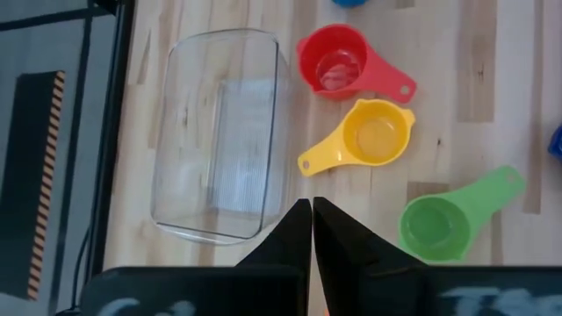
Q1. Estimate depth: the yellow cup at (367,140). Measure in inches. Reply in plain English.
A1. The image puts the yellow cup at (367,140) at a depth of 14.4 inches.

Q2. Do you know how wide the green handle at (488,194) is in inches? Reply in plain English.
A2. Edge to edge, the green handle at (488,194) spans 1.4 inches.

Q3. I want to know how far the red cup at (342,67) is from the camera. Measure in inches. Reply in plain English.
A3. The red cup at (342,67) is at a depth of 15.2 inches.

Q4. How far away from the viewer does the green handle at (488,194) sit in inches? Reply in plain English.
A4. The distance between the lens and the green handle at (488,194) is 11.5 inches.

